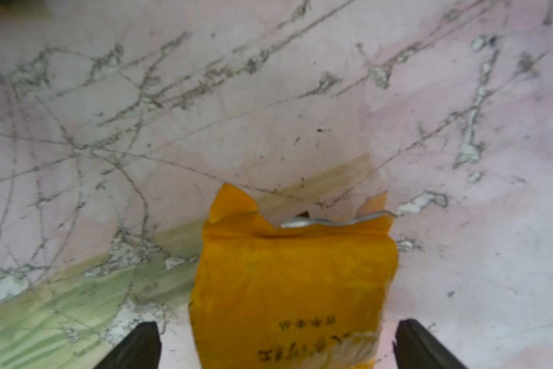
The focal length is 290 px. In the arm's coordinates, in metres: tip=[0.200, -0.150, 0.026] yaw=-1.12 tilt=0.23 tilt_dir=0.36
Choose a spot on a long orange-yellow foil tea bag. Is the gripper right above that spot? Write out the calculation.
Long orange-yellow foil tea bag: pixel (289, 292)
Where the gripper would land: (277, 337)
Gap right in the image ≈ 0.003 m
Gap up in the image ≈ 0.026 m
Image right, in the arm's axes = (cos(yaw), sin(yaw)) = (cos(-1.12), sin(-1.12)) = (0.436, -0.900)
Image up, in the arm's axes = (-sin(yaw), cos(yaw)) = (0.900, 0.436)
Move = gap right × image right + gap up × image up = 0.003 × (0.436, -0.900) + 0.026 × (0.900, 0.436) = (0.025, 0.009) m
New position = tip + move = (0.200, -0.150) + (0.025, 0.009) = (0.225, -0.141) m
Length of the move = √(0.025² + 0.009²) = 0.027 m
Lined up (within 0.02 m)? 0.027 ≥ 0.02, so no
